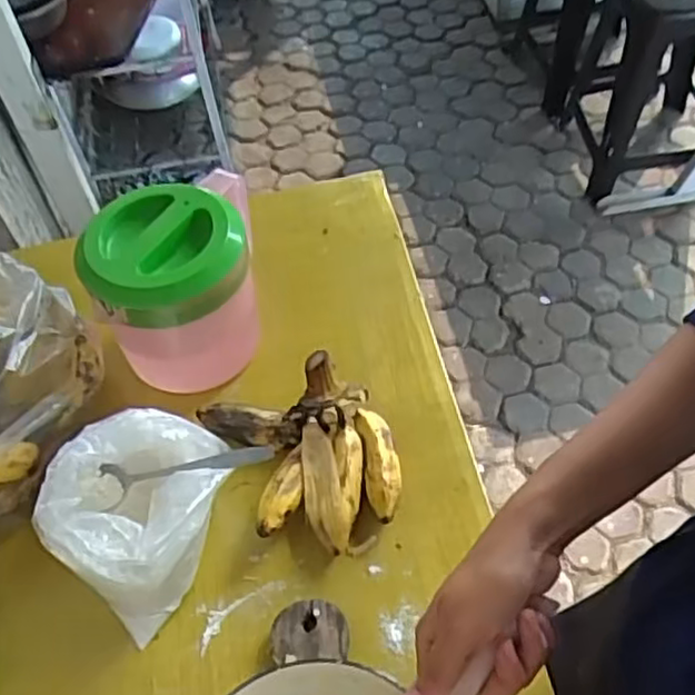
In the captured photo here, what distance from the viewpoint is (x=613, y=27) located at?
2077 mm

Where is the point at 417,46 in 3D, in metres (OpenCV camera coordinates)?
(0.219, -0.944, 2.350)

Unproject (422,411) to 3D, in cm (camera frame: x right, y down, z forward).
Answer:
(6.6, 5.7, 66.3)

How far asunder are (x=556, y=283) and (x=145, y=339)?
1.287 m

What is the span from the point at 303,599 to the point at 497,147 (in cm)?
168.1

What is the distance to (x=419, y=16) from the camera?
2.459 meters

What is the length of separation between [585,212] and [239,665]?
5.167 feet

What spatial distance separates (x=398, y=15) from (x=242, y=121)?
28.70 inches

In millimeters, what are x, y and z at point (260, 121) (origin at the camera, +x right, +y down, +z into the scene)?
(-248, -645, 2145)

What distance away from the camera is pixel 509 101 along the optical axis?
2132 millimetres

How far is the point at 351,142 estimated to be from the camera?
6.832ft

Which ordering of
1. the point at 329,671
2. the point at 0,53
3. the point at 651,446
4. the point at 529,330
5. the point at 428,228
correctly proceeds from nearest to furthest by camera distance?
the point at 651,446, the point at 329,671, the point at 0,53, the point at 529,330, the point at 428,228

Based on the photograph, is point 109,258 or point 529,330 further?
point 529,330

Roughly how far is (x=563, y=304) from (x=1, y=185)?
1.167 metres

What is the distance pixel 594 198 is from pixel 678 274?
0.935 ft

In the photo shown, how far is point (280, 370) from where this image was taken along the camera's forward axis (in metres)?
0.710

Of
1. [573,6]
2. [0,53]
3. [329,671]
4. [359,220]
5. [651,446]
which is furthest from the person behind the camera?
[573,6]

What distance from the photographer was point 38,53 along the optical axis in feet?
3.775

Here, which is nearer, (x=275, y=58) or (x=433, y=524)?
(x=433, y=524)

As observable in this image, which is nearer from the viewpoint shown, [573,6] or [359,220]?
[359,220]

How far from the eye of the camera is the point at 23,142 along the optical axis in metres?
1.180

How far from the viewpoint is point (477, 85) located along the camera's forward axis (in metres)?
2.197

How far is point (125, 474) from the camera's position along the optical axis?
0.576 m
